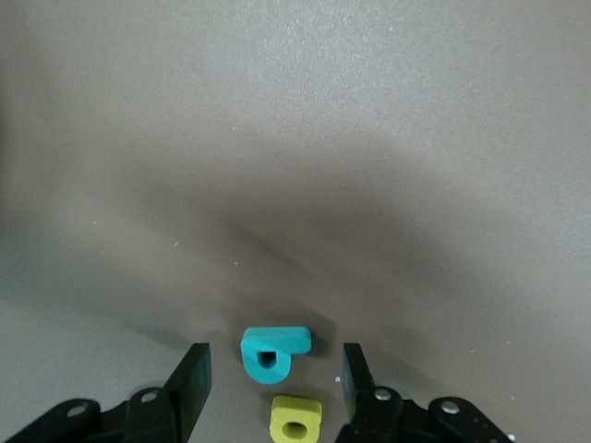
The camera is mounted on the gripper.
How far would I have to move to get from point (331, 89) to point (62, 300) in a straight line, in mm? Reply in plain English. Straight-line distance, point (331, 89) to point (62, 300): 157 millimetres.
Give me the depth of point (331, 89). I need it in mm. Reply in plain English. In this image, the depth of point (331, 89) is roughly 136 millimetres.
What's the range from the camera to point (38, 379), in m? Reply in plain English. The depth of point (38, 379) is 0.184 metres.
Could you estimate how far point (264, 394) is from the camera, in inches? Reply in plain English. Along the camera's viewing axis, point (264, 394) is 7.0 inches out.
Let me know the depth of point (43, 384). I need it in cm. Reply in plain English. Point (43, 384) has a depth from the camera of 18.4 centimetres.
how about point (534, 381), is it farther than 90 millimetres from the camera yes
